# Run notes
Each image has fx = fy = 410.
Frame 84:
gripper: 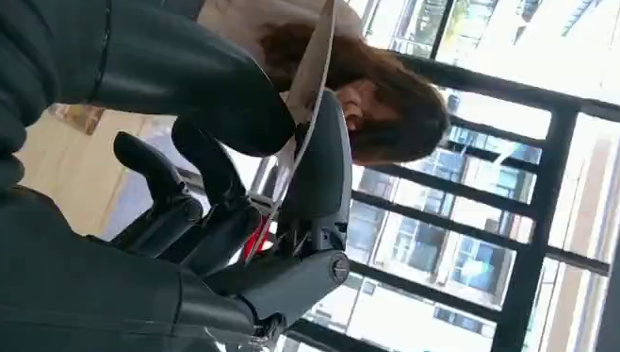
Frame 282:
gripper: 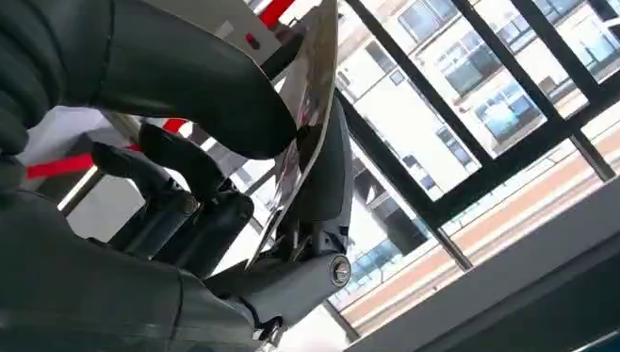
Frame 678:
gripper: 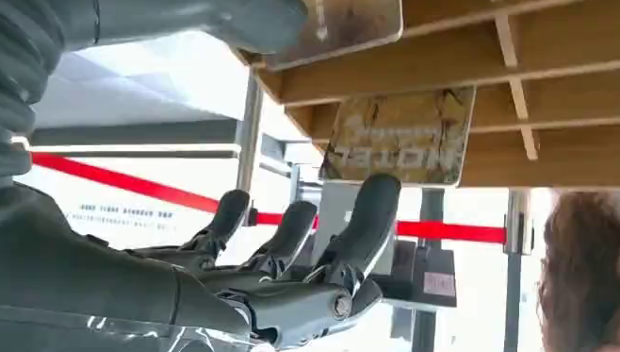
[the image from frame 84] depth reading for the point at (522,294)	2.92 meters
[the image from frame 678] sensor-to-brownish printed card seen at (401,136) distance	0.15 meters
